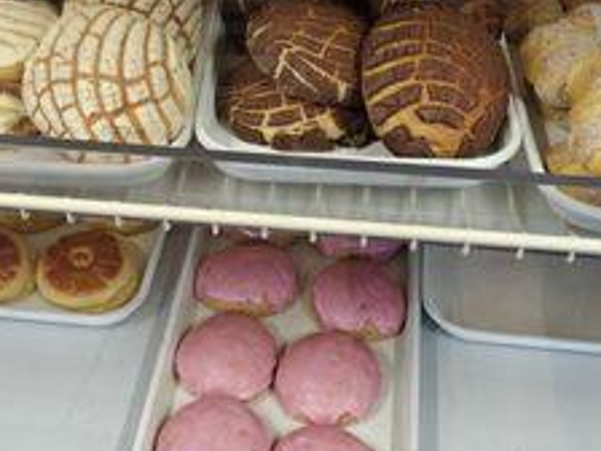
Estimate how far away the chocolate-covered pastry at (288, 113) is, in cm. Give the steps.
Edge pixels: (222, 77), (365, 144)
Real span ≈ 14.5 cm
Span in the image = sqrt((365 - 222)^2 + (144 - 77)^2) = 158 px
Focal length ≈ 1030 px
Distance = focal length * real span / span in the image = 1030 * 14.5 / 158 = 94.5 cm
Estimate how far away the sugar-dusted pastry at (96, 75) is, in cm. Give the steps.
Edge pixels: (22, 76), (192, 75)
Real span ≈ 15.9 cm
Span in the image = sqrt((192 - 22)^2 + (76 - 75)^2) = 170 px
Distance = focal length * real span / span in the image = 1030 * 15.9 / 170 = 96.3 cm
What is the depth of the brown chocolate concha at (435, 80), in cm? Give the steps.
Edge pixels: (435, 4), (435, 159)
Real span ≈ 13.6 cm
Span in the image = 159 - 4 = 155 px
Distance = focal length * real span / span in the image = 1030 * 13.6 / 155 = 90.4 cm
